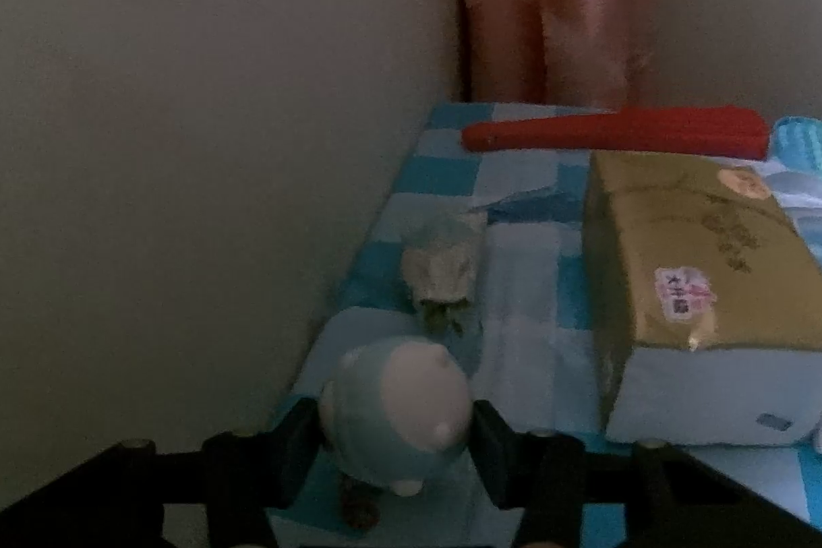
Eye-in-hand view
the round plush toy @ (395, 405) width across = 1.7 inches
